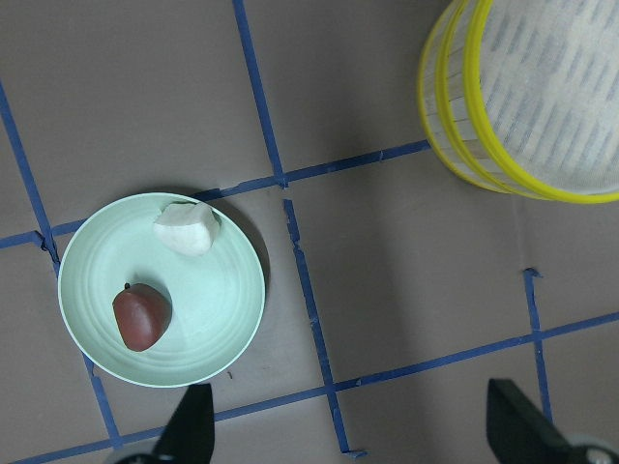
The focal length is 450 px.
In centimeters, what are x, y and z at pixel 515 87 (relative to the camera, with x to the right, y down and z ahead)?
(16.8, -12.1, 37.1)

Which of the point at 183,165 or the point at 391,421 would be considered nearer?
the point at 183,165

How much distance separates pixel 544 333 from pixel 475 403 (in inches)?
4.41

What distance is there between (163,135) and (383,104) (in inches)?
8.69

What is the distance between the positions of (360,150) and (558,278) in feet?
0.869

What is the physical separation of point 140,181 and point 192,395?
1.160ft

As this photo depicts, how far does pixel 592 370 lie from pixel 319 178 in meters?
0.389

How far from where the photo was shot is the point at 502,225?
483 millimetres

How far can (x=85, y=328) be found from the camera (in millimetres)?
450

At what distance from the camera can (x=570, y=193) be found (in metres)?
0.357

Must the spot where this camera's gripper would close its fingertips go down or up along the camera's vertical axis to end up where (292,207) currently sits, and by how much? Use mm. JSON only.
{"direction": "up", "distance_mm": 85}

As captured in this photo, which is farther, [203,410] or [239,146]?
[239,146]

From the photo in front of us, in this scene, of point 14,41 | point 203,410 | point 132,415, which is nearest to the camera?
point 203,410

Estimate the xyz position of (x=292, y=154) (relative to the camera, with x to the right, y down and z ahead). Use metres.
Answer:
(-0.020, -0.081, 0.454)

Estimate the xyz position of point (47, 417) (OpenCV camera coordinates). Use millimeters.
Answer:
(-283, 197, 479)

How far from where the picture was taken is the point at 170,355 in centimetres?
47.0

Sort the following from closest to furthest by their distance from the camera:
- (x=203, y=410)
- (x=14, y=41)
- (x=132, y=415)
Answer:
1. (x=203, y=410)
2. (x=14, y=41)
3. (x=132, y=415)

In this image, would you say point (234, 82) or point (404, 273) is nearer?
point (234, 82)

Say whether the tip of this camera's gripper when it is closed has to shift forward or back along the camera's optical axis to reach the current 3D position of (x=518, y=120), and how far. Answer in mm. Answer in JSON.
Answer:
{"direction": "forward", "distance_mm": 214}

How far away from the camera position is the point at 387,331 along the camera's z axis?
49.3 centimetres

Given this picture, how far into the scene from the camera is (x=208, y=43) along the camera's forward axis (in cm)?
43.1

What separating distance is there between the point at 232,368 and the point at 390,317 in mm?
180

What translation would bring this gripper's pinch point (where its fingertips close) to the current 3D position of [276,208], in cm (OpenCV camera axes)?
(-5.0, -8.4, 30.2)

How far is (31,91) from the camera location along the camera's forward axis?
1.396 feet

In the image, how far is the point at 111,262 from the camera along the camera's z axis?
453 mm

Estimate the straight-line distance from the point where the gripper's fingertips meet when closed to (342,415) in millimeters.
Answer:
375

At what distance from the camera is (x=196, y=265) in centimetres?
46.0
